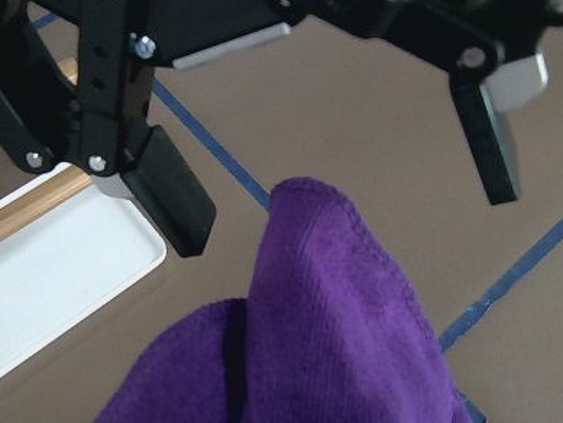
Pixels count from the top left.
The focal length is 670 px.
estimated 3D distance, the surface at (110,113) to the surface at (359,296) = 76 millimeters.
lens-to-surface at (359,296) distance = 162 millimeters.
the surface at (110,113) distance from lens = 164 millimeters.
the surface at (485,338) or the surface at (481,109) farther away = The surface at (485,338).
